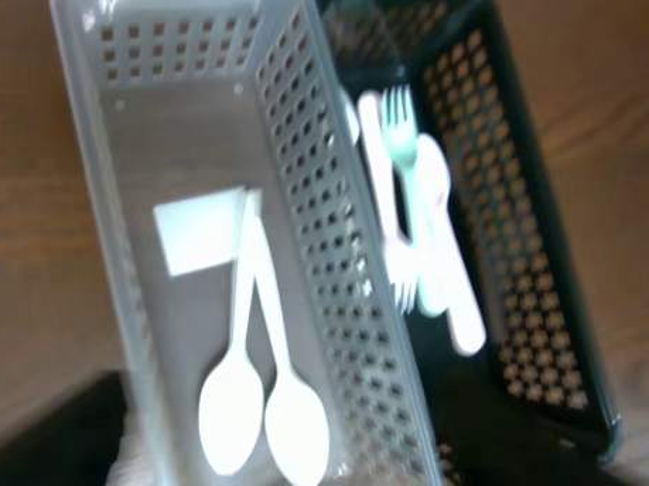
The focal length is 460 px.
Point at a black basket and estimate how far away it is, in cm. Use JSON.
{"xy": [413, 28], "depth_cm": 30.3}
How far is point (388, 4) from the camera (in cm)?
27.1
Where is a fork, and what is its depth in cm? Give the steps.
Location: (398, 110)
Edge pixels: (393, 88), (441, 312)
Apparent size = sqrt((441 - 393)^2 + (312 - 88)^2) = 229 px
Real size: about 16.2 cm
Depth = focal length * real size / apparent size = 460 * 16.2 / 229 = 32.5 cm
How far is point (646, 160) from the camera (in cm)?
43.0
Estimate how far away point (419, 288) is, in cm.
31.8
